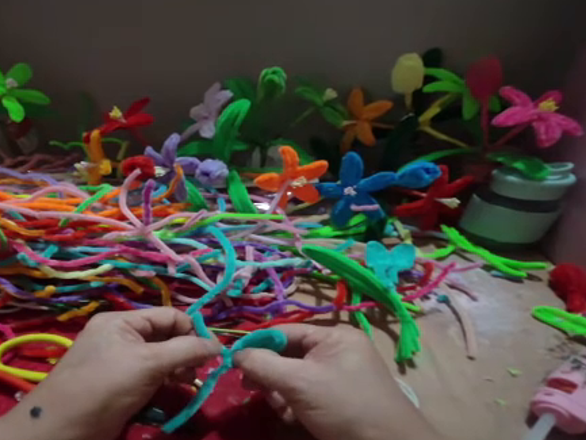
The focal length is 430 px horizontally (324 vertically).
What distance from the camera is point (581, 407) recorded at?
0.28 m

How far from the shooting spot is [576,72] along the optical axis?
1.650 feet

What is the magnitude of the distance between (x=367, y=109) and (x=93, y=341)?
1.443 ft

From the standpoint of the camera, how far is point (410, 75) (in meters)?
0.47

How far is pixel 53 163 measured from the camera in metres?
0.50

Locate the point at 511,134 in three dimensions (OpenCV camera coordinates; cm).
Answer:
(20.5, -10.7, 48.8)

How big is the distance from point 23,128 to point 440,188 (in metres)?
0.49

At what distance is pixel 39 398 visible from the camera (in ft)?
0.56

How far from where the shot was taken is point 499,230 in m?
0.47

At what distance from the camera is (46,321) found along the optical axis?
302 mm

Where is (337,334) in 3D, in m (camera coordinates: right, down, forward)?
(0.022, 0.083, 0.232)

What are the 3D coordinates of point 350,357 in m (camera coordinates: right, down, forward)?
(0.027, 0.093, 0.220)

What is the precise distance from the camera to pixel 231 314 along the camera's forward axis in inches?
13.62

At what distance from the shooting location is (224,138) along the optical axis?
0.45m

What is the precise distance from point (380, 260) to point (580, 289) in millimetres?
168
